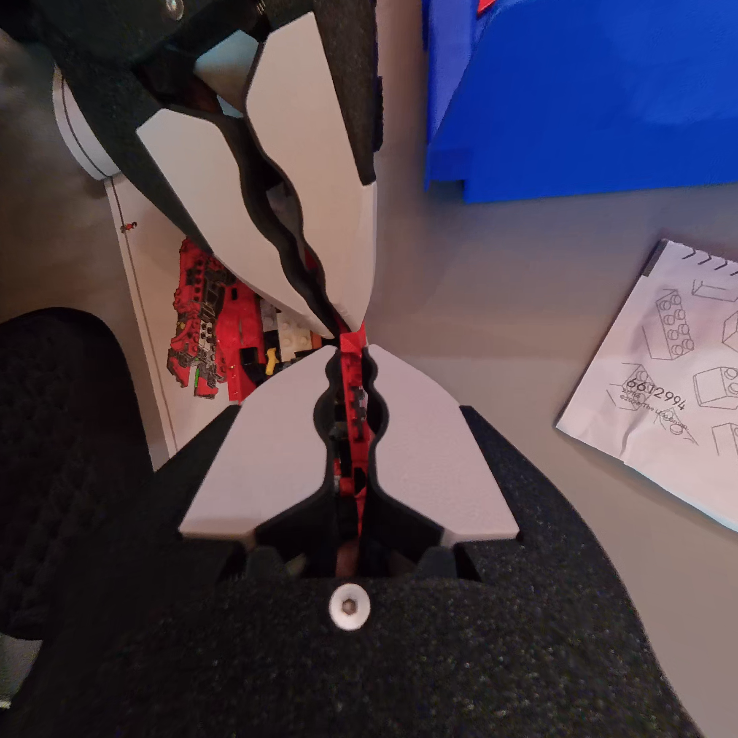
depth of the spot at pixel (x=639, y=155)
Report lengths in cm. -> The camera is 12.7 centimetres from the spot at pixel (x=639, y=155).
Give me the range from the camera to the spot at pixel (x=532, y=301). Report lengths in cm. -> Around 16.2 centimetres.
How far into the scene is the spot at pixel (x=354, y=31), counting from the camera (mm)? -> About 86 millimetres.
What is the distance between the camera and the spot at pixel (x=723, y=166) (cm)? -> 13.5 centimetres from the camera.
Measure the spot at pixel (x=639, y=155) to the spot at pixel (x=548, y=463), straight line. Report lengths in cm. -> Straight line: 12.5 centimetres.
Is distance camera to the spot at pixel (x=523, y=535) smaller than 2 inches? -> No.
